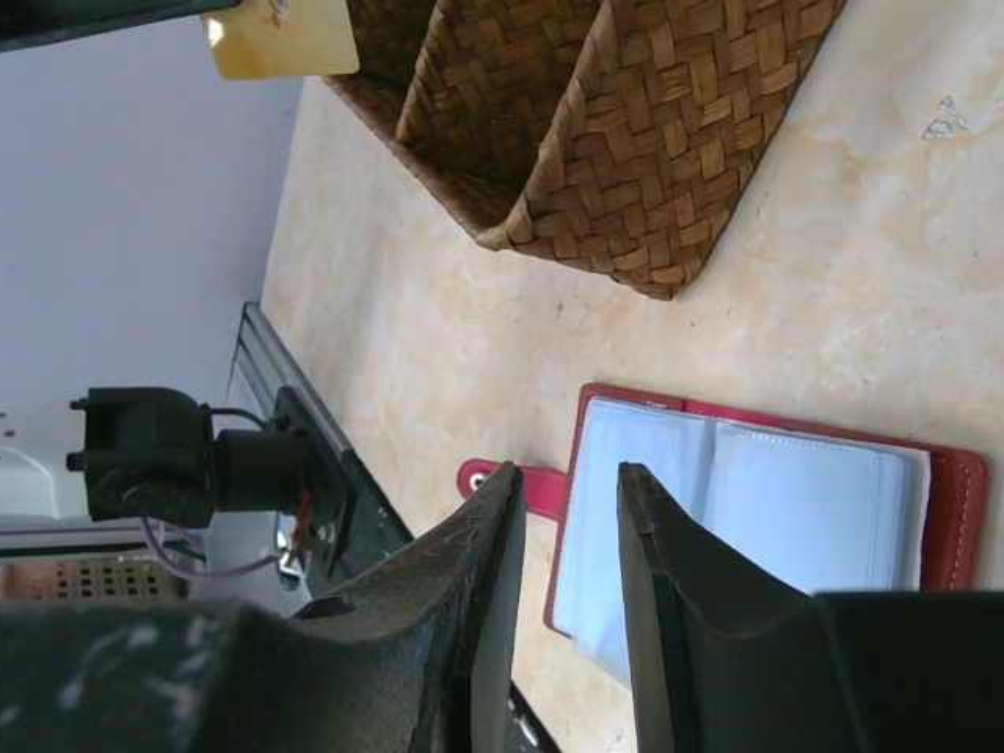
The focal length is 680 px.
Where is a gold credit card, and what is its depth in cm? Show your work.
Position in the image: (280, 38)
Opposite edges: (209, 42), (353, 34)
Size in the image = √((353 - 209)² + (42 - 34)²) = 144 px
Physical size ≈ 5.5 cm
Distance from the camera = focal length × physical size / size in the image = 680 × 5.5 / 144 = 26.0 cm
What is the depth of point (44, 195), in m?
0.623
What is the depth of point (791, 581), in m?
0.196
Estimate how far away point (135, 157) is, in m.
0.649
